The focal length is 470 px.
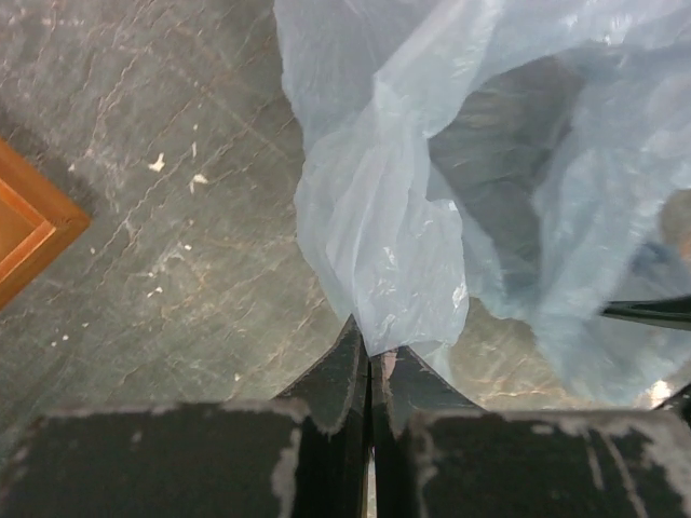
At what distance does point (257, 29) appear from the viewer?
27.9cm

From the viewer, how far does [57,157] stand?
274 millimetres

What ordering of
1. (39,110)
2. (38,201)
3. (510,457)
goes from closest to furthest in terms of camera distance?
(510,457) → (38,201) → (39,110)

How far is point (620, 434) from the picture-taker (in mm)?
31

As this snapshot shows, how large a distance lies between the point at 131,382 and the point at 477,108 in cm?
27.7

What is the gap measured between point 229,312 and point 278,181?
88 mm

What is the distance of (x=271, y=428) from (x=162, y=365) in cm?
29.3

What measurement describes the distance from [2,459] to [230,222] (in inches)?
7.80

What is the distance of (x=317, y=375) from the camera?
0.304 ft

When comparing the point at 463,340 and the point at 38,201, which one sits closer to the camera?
the point at 38,201

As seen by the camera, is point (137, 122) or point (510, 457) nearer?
point (510, 457)

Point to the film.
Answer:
[398, 216]

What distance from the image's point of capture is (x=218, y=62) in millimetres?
278

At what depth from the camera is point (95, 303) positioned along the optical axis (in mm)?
289

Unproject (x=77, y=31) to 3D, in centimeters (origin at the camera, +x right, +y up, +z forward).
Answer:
(-14.7, 12.5, 26.6)

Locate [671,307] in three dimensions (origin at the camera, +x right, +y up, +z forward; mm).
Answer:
(147, -22, 200)

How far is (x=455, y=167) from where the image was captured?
0.29m

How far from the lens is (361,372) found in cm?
9.5
